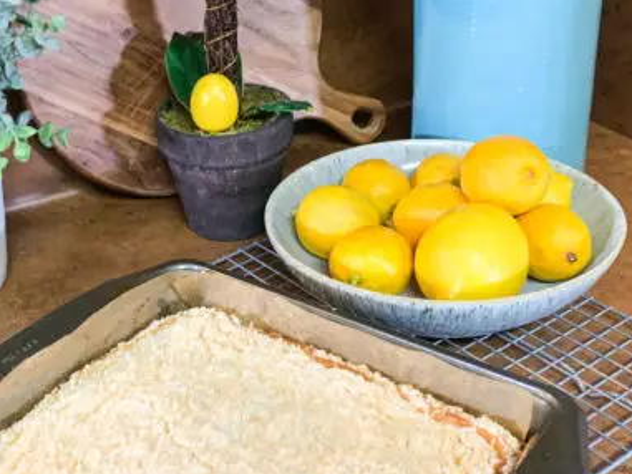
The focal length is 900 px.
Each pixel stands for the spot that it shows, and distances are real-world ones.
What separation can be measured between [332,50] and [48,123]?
398mm

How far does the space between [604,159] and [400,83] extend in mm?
265

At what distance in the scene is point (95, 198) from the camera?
3.26 feet

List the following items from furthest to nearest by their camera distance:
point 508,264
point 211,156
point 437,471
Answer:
point 211,156 → point 508,264 → point 437,471

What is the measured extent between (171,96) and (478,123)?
0.30m

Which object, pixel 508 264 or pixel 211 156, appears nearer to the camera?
pixel 508 264

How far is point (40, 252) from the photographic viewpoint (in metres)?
0.89

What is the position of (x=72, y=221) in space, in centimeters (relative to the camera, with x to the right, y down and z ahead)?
(-26, -2, 95)

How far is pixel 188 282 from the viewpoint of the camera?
705 millimetres

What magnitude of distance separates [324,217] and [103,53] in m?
0.31

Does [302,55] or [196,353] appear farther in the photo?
[302,55]

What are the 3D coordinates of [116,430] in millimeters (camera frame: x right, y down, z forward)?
(-134, 130, 595)

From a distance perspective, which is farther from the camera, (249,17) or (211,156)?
(249,17)

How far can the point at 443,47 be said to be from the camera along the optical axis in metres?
0.88

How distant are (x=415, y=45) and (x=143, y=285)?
404 mm

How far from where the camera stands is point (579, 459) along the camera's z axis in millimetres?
529

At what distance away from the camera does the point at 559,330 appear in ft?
2.51

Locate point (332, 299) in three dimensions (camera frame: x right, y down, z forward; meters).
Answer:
(0.01, 0.05, 0.72)

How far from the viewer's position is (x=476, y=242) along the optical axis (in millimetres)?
689

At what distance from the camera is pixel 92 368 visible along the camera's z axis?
2.11ft

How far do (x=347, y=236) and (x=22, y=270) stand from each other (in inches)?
13.3

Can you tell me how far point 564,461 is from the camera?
529mm

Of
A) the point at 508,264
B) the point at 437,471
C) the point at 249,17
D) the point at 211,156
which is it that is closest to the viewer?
the point at 437,471
